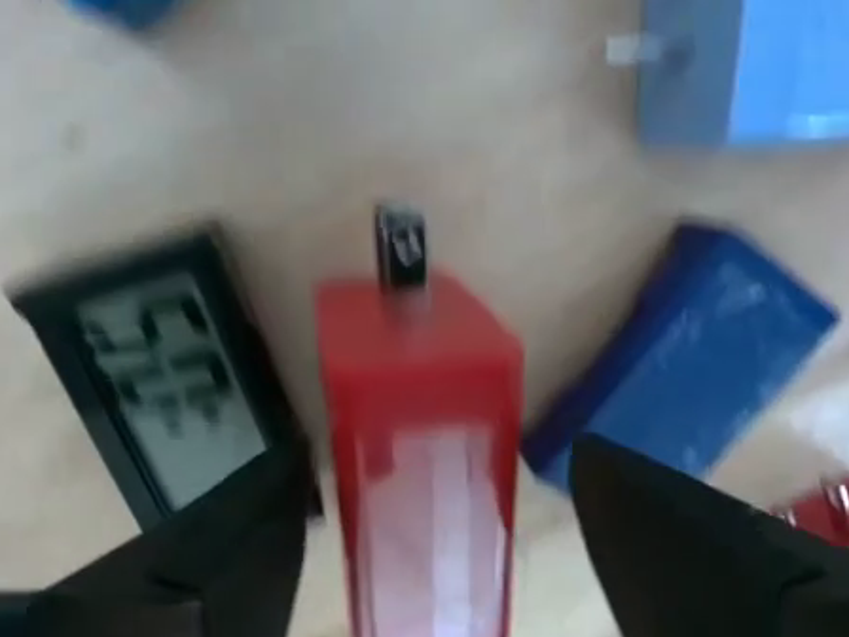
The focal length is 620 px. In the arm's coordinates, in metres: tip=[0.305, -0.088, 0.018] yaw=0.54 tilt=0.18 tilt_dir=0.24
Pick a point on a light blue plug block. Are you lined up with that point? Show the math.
Light blue plug block: at (777, 72)
Spot straight below the gripper: (437, 454)
Error right in the picture ≈ 0.051 m
Error up in the picture ≈ 0.062 m
Picture right, in the arm's axes = (cos(yaw), sin(yaw)) = (cos(0.54), sin(0.54)) = (0.858, 0.514)
Picture up, in the arm's axes = (-sin(yaw), cos(yaw)) = (-0.514, 0.858)
Move = error right · picture right + error up · picture up = 0.051 · (0.858, 0.514) + 0.062 · (-0.514, 0.858) = (0.012, 0.079) m
New position = tip + move = (0.305, -0.088) + (0.012, 0.079) = (0.317, -0.009) m
Length of the move = √(0.012² + 0.079²) = 0.080 m
Lined up (within 0.02 m)? 0.080 ≥ 0.02, so no
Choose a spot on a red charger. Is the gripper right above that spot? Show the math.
Red charger: at (419, 351)
Spot straight below the gripper: (437, 454)
Error right in the picture ≈ -0.007 m
Error up in the picture ≈ 0.027 m
Picture right, in the arm's axes = (cos(yaw), sin(yaw)) = (cos(0.54), sin(0.54)) = (0.858, 0.514)
Picture up, in the arm's axes = (-sin(yaw), cos(yaw)) = (-0.514, 0.858)
Move = error right · picture right + error up · picture up = -0.007 · (0.858, 0.514) + 0.027 · (-0.514, 0.858) = (-0.020, 0.020) m
New position = tip + move = (0.305, -0.088) + (-0.020, 0.020) = (0.285, -0.068) m
Length of the move = √((-0.020)² + 0.020²) = 0.028 m
Lined up (within 0.02 m)? 0.028 ≥ 0.02, so no
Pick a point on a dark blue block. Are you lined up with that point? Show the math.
Dark blue block: at (726, 325)
Spot straight below the gripper: (437, 454)
Error right in the picture ≈ 0.061 m
Error up in the picture ≈ 0.017 m
Picture right, in the arm's axes = (cos(yaw), sin(yaw)) = (cos(0.54), sin(0.54)) = (0.858, 0.514)
Picture up, in the arm's axes = (-sin(yaw), cos(yaw)) = (-0.514, 0.858)
Move = error right · picture right + error up · picture up = 0.061 · (0.858, 0.514) + 0.017 · (-0.514, 0.858) = (0.044, 0.046) m
New position = tip + move = (0.305, -0.088) + (0.044, 0.046) = (0.349, -0.042) m
Length of the move = √(0.044² + 0.046²) = 0.064 m
Lined up (within 0.02 m)? 0.064 ≥ 0.02, so no
